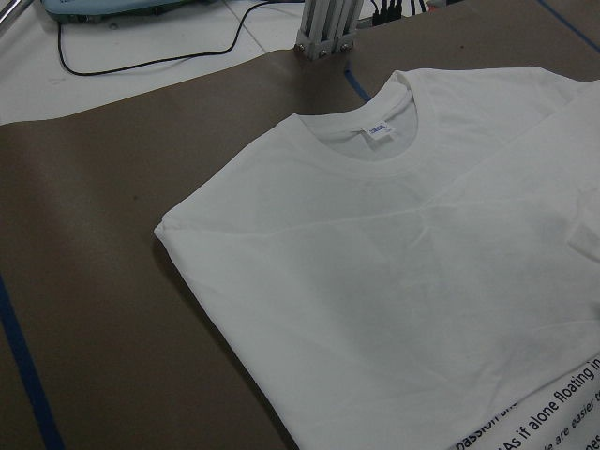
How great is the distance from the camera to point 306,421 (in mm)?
311

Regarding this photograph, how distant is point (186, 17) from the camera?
682 millimetres

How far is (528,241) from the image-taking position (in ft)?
1.402

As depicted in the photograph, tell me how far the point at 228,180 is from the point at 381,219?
149mm

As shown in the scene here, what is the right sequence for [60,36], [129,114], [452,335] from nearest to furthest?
1. [452,335]
2. [129,114]
3. [60,36]

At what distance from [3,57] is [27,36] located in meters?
0.051

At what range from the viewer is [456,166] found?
18.38 inches

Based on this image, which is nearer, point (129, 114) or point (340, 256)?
point (340, 256)

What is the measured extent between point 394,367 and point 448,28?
18.86 inches

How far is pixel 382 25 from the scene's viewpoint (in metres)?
0.575

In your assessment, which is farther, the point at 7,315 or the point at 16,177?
the point at 16,177

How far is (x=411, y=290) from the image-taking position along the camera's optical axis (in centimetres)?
37.8

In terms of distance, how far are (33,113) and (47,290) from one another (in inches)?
12.50

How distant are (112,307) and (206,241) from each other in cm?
9.0

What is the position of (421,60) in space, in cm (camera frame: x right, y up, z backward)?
(15.3, 21.2, -55.2)

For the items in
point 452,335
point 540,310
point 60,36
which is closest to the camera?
point 452,335

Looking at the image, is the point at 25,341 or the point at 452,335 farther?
the point at 452,335

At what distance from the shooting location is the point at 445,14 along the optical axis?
61.4cm

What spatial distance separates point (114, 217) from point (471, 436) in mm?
334

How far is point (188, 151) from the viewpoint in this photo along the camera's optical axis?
0.421 metres

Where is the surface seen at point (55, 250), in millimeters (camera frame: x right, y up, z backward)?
(-197, -19, -350)

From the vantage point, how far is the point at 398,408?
1.067 feet

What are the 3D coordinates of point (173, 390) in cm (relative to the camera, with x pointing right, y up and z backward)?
(-9.0, -11.6, -31.1)
